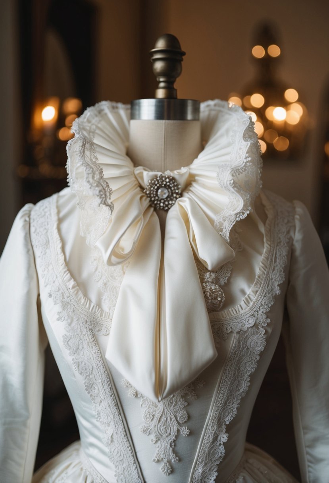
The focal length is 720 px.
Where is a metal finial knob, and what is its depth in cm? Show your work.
Pixel: (167, 65)
Edges: (166, 98), (168, 33)
Span in pixels = √((168 − 166)² + (98 − 33)²) = 65 px
True span ≈ 10.1 cm
Depth = focal length × true span ÷ span in pixels = 720 × 10.1 ÷ 65 = 111.9 cm
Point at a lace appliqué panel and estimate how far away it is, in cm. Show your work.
Pixel: (166, 421)
Edges: (164, 474), (168, 397)
Span in pixels = √((168 − 164)² + (474 − 397)²) = 77 px
True span ≈ 11.1 cm
Depth = focal length × true span ÷ span in pixels = 720 × 11.1 ÷ 77 = 103.8 cm
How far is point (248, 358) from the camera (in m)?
1.051
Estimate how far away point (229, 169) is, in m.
1.025
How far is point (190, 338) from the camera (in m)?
0.987
